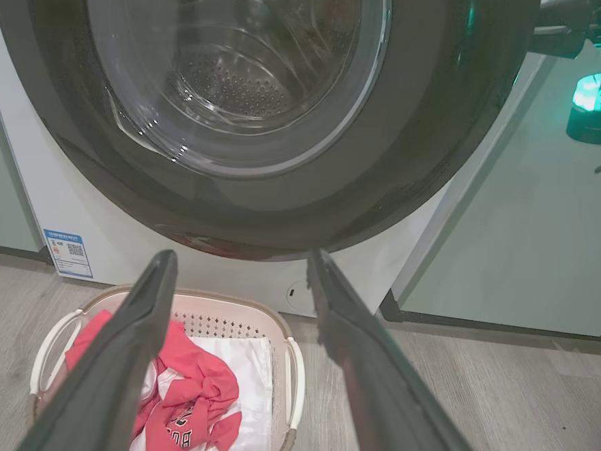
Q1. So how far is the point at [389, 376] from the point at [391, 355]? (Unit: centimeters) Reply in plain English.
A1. The real-world distance between the point at [389, 376] and the point at [391, 355] is approximately 0.5 centimeters.

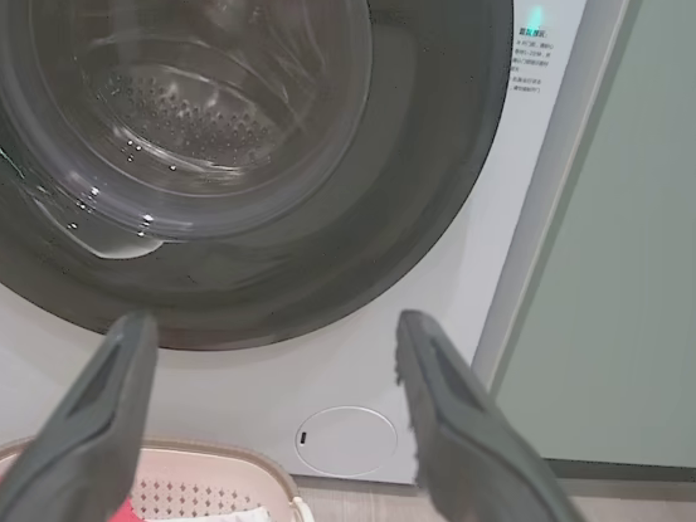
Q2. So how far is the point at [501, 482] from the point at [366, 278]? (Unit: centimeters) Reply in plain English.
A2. The real-world distance between the point at [501, 482] and the point at [366, 278] is approximately 45.4 centimeters.

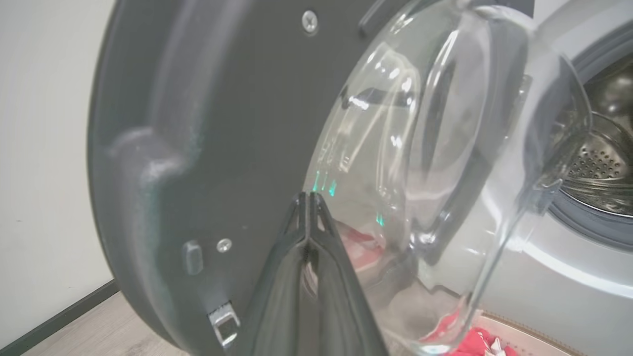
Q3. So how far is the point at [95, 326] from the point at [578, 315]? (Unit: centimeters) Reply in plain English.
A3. The real-world distance between the point at [95, 326] and the point at [578, 315] is approximately 107.3 centimeters.

